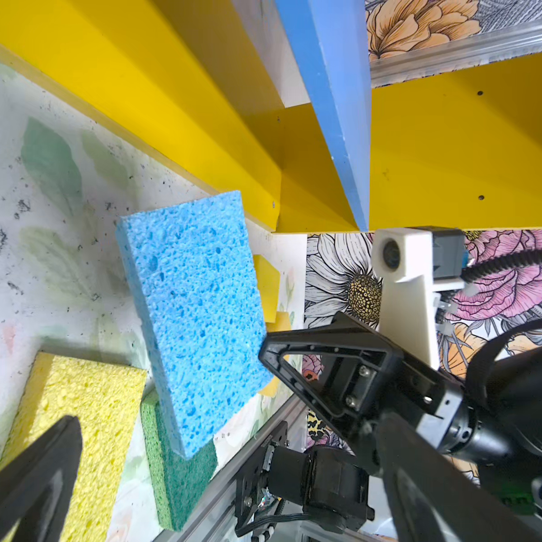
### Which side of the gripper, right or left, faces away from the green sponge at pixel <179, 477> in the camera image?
right

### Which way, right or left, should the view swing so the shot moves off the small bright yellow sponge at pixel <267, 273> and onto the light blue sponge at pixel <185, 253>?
left

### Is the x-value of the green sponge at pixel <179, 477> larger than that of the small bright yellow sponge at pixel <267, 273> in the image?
no

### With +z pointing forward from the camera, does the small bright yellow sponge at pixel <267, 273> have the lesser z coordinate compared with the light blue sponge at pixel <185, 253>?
no

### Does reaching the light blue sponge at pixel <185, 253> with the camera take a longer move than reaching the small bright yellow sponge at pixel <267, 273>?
no

